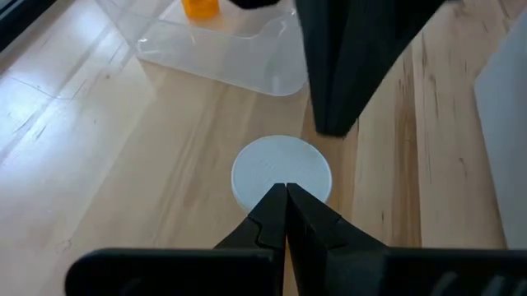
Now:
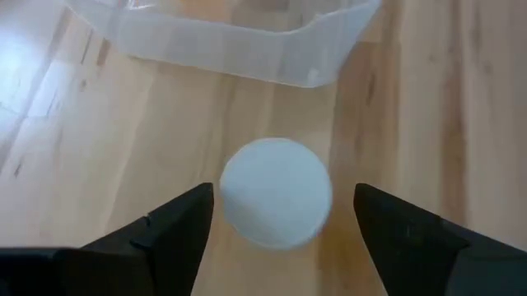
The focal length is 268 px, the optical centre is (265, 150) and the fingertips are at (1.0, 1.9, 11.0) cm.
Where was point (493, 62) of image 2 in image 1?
[437, 75]
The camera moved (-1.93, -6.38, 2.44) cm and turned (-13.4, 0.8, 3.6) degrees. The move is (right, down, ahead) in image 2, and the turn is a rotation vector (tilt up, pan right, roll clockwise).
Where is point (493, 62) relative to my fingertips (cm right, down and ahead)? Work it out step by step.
Same point in image 1: (437, 75)
Lens distortion: small
Without the rotation = (437, 75) rotated by (13.4, -0.8, -3.6) degrees = (442, -10)
Parallax in y = -10 - 62 = -72 px
Pixels from centre = -10 - 150 = -160 px
Depth = (focal length * move down - pixels from centre * move ahead) / parallax = (268 * (-6.38) - (-160) * 2.44) / (-72) = (-1709.84 - (-390.4)) / (-72) = -1319.44 / (-72) = 18.3 cm
Right of the camera ≈ 15.9 cm
Down from the camera ≈ -6.1 cm
Offset = (right, down, depth) - fingertips = (15.9, -6.1, 18.3) - (1.0, 1.9, 11.0) = (14.9, -8.0, 7.3) cm
Is that point where the fingertips would close? no
